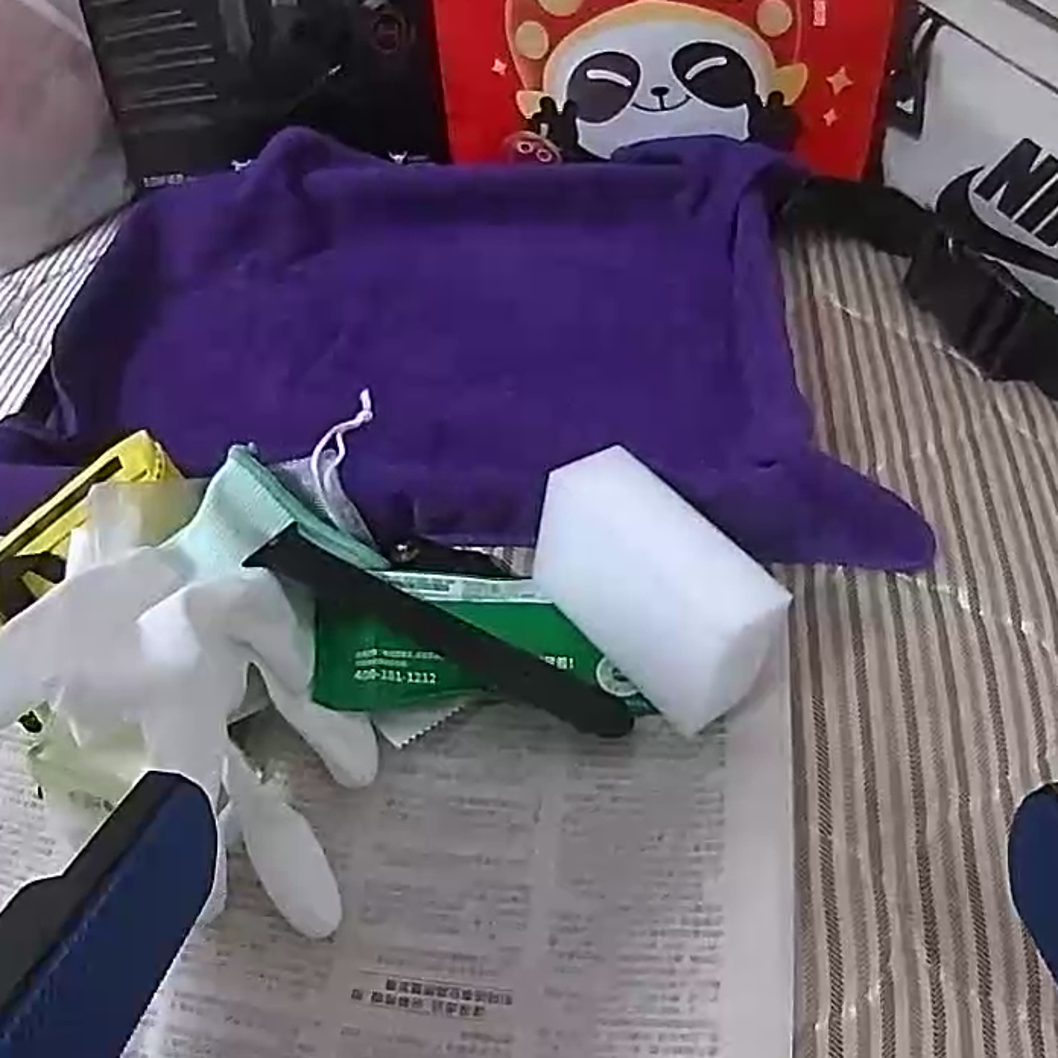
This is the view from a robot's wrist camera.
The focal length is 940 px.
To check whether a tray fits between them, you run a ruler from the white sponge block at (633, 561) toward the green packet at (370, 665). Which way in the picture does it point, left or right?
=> left
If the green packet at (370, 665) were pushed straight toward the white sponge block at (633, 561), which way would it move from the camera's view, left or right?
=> right
